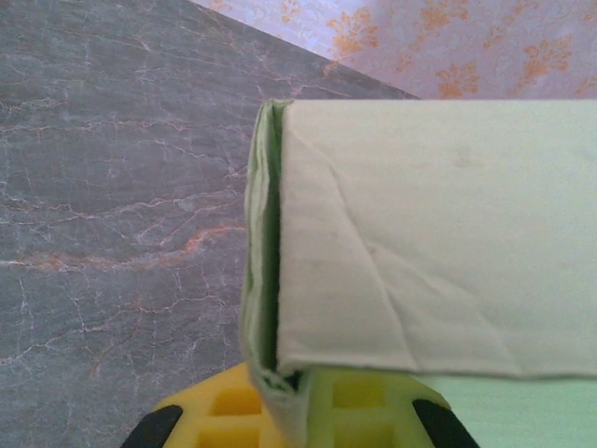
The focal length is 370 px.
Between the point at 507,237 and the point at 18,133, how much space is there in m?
0.267

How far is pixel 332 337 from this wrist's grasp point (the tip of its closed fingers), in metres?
0.062

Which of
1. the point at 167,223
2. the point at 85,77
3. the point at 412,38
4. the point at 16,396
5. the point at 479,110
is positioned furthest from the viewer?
the point at 412,38

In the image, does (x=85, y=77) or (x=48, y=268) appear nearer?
(x=48, y=268)

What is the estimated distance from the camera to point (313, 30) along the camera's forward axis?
392 mm

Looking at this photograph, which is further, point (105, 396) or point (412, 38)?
point (412, 38)

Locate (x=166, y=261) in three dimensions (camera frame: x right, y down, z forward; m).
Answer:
(-0.074, 0.021, 0.212)

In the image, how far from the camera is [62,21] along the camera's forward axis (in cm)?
28.6

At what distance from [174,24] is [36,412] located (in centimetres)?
32.5

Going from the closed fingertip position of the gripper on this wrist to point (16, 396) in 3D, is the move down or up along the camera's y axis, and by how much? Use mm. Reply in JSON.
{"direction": "down", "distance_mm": 38}

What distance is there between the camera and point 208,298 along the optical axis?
21.0 cm

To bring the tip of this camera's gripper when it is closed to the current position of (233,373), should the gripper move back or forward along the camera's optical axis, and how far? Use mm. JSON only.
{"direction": "back", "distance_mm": 17}

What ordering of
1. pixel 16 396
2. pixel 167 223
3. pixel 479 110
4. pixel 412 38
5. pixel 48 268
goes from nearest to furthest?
pixel 479 110 → pixel 16 396 → pixel 48 268 → pixel 167 223 → pixel 412 38

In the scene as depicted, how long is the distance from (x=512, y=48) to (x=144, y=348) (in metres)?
0.463

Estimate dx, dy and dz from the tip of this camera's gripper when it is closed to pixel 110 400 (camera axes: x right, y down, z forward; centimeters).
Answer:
(-8.5, 4.6, 7.2)

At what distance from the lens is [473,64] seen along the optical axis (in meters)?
0.418

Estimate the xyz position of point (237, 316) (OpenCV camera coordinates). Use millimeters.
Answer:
(-32, 53, 211)

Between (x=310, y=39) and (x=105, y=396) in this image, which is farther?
(x=310, y=39)

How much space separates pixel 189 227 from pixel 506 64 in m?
0.406

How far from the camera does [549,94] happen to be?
44.5 centimetres

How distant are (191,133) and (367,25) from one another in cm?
24.0

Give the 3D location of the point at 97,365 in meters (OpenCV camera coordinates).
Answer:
(-0.093, 0.066, 0.171)

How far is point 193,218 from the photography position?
0.770ft

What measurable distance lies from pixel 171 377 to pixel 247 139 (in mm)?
184

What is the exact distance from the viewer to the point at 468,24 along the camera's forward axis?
383mm

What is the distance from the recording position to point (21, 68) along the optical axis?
0.247m

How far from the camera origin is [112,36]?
0.298 m
